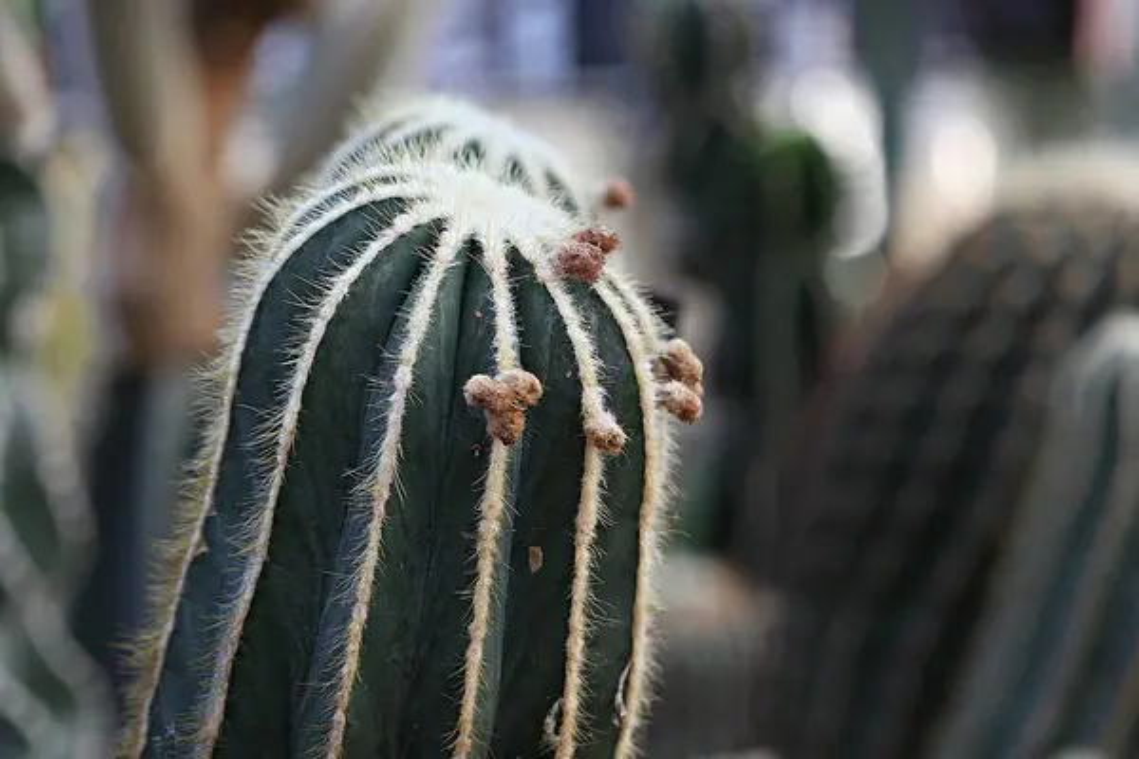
Q: Can I get the width of the brown fuzzy bud at (504, 401)? Give it in cm.
A: 1.8 cm
Q: So how far away from us is the brown fuzzy bud at (504, 401) in this picture? Give it in cm.
A: 50.2 cm
